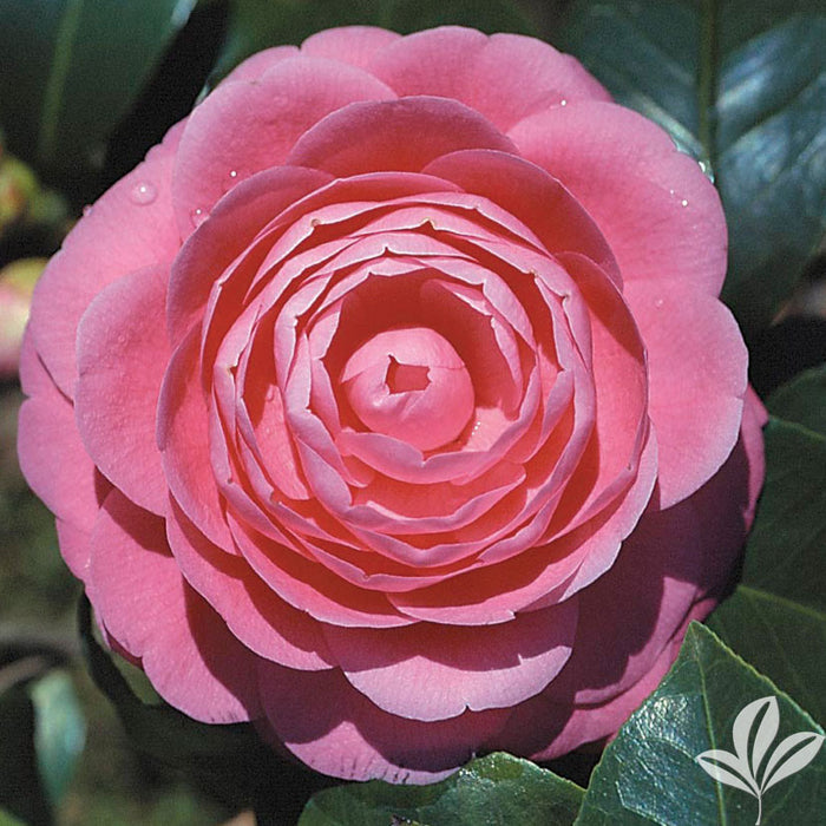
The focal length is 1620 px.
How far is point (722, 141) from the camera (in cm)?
25.9
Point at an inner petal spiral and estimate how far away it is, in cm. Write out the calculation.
Position in the image: (410, 387)
Opposite edges: (353, 354), (469, 420)
Apparent size = sqrt((469 - 353)**2 + (420 - 354)**2) = 133 px
Actual size ~ 1.7 cm
Depth = focal length * actual size / apparent size = 1620 * 1.7 / 133 = 20.7 cm
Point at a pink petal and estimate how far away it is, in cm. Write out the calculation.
Position in the image: (96, 270)
Opposite edges: (39, 353), (181, 126)
Apparent size = sqrt((181 - 39)**2 + (353 - 126)**2) = 268 px
Actual size ~ 3.4 cm
Depth = focal length * actual size / apparent size = 1620 * 3.4 / 268 = 20.6 cm
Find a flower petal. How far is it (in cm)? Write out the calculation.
Position in the image: (124, 385)
Opposite edges: (124, 276), (126, 496)
Apparent size = sqrt((126 - 124)**2 + (496 - 276)**2) = 220 px
Actual size ~ 2.6 cm
Depth = focal length * actual size / apparent size = 1620 * 2.6 / 220 = 19.1 cm
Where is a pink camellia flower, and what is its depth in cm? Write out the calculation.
Position in the image: (398, 405)
Opposite edges: (392, 777), (404, 39)
Apparent size = sqrt((404 - 392)**2 + (777 - 39)**2) = 738 px
Actual size ~ 8.9 cm
Depth = focal length * actual size / apparent size = 1620 * 8.9 / 738 = 19.5 cm
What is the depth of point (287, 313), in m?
0.191
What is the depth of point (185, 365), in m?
0.192
